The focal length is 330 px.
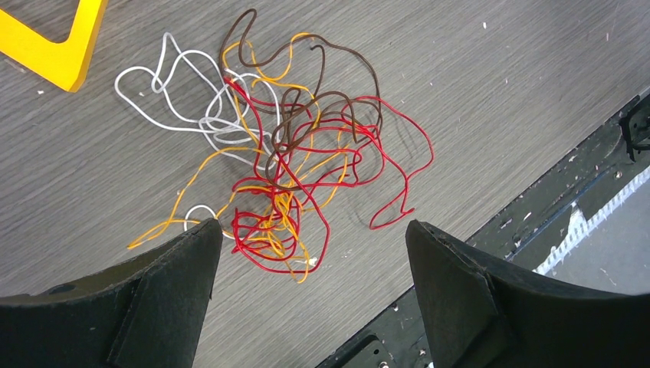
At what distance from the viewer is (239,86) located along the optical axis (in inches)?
9.67

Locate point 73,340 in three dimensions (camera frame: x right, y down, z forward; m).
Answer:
(-0.044, 0.027, 0.058)

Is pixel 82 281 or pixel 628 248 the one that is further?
pixel 628 248

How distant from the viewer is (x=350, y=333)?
1.095 ft

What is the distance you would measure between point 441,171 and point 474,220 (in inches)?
3.06

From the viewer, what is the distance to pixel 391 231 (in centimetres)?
32.6

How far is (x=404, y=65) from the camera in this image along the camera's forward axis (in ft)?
0.960

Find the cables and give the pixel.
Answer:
(291, 169)

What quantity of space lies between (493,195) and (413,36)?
0.196m

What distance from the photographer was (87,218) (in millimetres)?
228

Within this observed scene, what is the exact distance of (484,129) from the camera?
1.122 feet

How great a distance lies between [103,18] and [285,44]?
11.9 centimetres

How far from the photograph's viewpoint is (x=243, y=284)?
281 mm

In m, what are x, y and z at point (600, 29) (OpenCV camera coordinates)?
(0.314, -0.177, 0.374)

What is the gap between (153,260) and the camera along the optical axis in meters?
0.094

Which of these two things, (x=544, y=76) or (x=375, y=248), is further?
(x=544, y=76)

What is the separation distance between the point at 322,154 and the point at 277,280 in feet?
0.387

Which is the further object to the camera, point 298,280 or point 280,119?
point 298,280
